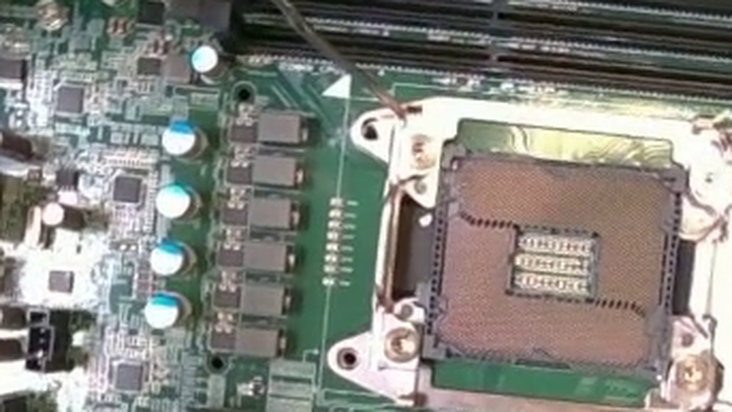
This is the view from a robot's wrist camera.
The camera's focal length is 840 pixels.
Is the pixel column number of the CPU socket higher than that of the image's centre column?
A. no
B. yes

B

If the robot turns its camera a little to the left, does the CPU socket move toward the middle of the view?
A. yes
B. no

B

